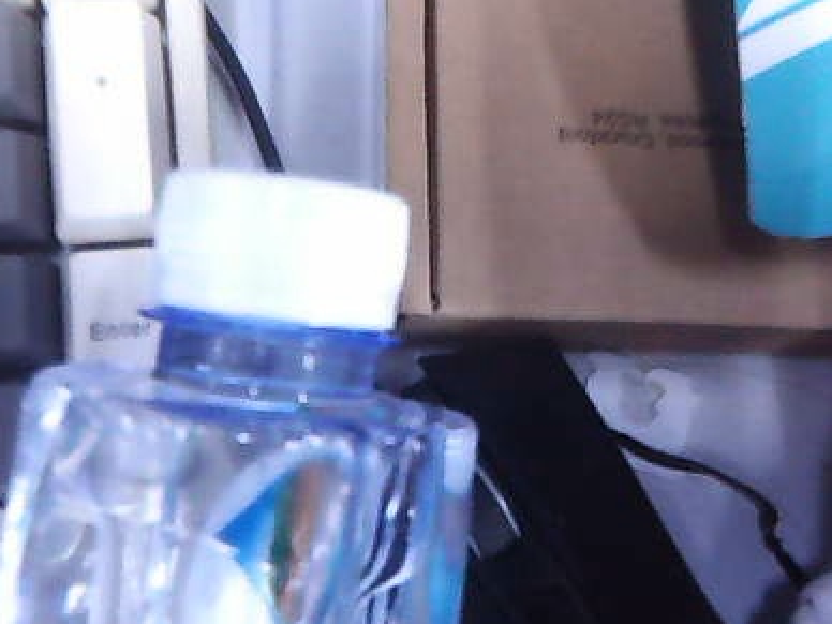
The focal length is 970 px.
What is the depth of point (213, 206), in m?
0.112
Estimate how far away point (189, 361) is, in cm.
11.1
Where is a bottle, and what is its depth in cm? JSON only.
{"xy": [232, 586], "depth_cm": 10.3}
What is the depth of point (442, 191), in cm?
17.7
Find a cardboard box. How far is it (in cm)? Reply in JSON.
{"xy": [565, 140], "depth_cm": 18.3}
